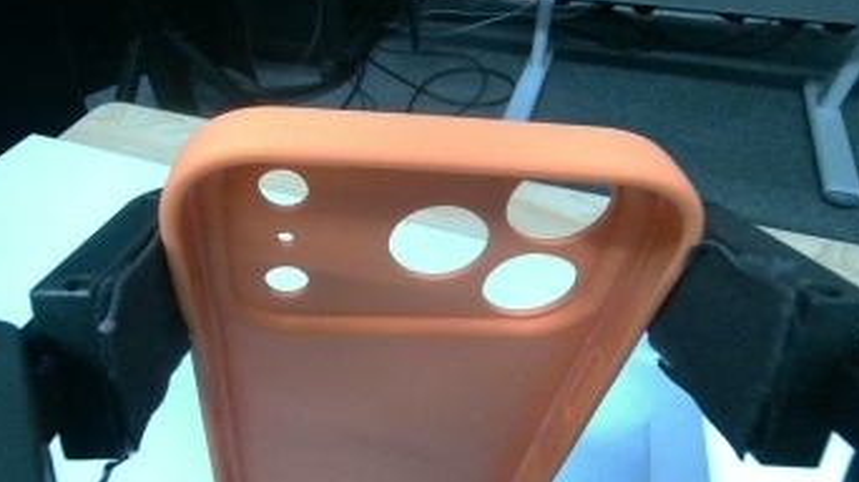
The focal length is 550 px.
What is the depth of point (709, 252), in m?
0.07
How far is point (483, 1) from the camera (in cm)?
213.4
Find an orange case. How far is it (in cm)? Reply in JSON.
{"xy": [383, 382], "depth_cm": 9.9}
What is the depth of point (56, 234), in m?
0.43
